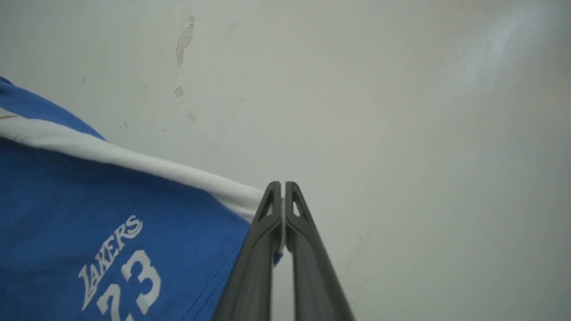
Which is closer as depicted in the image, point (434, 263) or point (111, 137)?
point (434, 263)

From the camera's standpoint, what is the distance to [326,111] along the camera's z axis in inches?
12.16

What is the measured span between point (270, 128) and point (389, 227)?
202 millimetres

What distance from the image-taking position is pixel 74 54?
326 millimetres

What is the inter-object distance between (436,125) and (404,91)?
2.42 inches

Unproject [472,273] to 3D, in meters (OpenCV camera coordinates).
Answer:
(0.236, 0.143, 0.264)

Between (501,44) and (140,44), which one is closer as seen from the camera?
(501,44)

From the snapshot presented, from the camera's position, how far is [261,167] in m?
0.297

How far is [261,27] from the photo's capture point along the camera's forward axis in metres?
0.337

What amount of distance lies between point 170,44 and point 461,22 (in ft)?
1.365

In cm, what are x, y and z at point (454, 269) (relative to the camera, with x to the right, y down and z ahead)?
(21.3, 13.7, 26.7)

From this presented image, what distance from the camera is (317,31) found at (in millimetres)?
329

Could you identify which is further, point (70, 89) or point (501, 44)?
point (70, 89)

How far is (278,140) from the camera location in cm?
30.3

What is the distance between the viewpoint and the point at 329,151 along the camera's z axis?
0.293 metres

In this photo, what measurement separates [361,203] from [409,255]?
8.6 centimetres

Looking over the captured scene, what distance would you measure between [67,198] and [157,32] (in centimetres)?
26.6

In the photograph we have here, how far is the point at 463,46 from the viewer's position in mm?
297

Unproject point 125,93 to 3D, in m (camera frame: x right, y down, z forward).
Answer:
(-0.231, -0.095, 0.320)

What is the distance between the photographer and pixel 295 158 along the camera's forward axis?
297 mm

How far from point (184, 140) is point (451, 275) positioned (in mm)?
388
